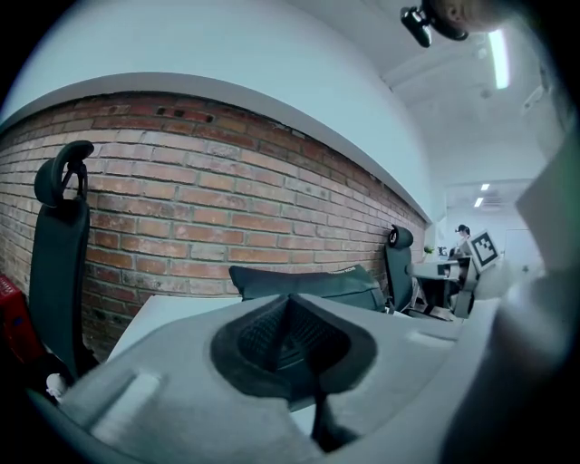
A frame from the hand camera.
What's the distance to the spot at column 365, row 287 from the camera position?
Answer:
24.6 cm
From where this photo was taken, how far away is the spot at column 241, row 264?
Answer:
45.4 cm
Which object lies further away from the lens, the spot at column 220, row 176 or the bag at column 308, row 283?
Answer:
The spot at column 220, row 176
Which sits closer to the camera, the spot at column 199, row 150 or the spot at column 303, row 289, in this frame?
Answer:
The spot at column 303, row 289
